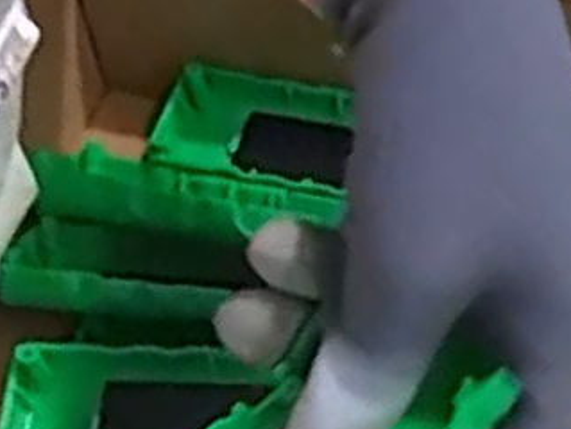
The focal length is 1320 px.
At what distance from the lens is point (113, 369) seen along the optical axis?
402 mm

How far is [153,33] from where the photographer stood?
491 millimetres

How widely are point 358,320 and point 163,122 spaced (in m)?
0.21

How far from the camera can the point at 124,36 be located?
19.45 inches

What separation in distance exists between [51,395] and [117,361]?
0.073 ft

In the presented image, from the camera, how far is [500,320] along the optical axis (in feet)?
0.88

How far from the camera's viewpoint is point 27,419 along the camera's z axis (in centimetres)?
40.0

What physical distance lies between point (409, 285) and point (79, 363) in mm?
160

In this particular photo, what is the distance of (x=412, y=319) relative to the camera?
27.2cm

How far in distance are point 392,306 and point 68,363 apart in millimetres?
157

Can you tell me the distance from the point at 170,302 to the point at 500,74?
165 millimetres

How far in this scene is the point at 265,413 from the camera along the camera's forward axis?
0.994 feet

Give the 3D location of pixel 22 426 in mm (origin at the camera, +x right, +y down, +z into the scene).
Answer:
(-78, 63, 399)

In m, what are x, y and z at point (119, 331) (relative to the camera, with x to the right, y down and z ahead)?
(-0.052, 0.037, 0.421)

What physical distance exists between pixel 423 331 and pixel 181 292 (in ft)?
0.48

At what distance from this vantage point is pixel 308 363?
293mm

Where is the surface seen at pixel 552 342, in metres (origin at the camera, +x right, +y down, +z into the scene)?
(0.055, 0.026, 0.267)

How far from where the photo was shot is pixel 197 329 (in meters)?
0.42
